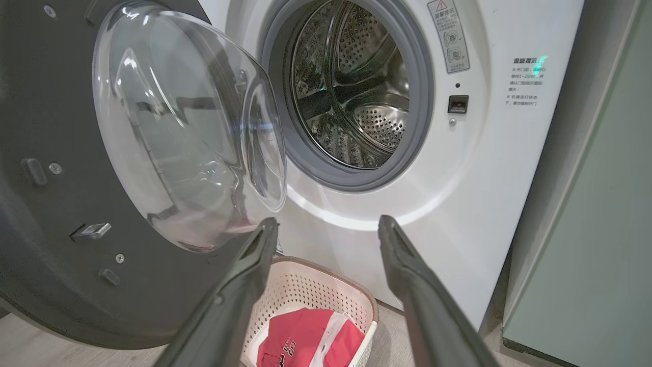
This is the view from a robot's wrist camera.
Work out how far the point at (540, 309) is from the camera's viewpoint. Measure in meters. 0.371 m.
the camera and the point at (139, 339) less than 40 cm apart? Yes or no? Yes.
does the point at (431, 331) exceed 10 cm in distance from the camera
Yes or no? No.
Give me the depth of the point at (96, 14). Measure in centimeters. The point at (96, 14) sits about 17.3 cm away.
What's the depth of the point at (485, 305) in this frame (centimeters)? Approximately 42.2 cm.
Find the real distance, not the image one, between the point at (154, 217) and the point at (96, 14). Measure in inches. Around 6.4 in.
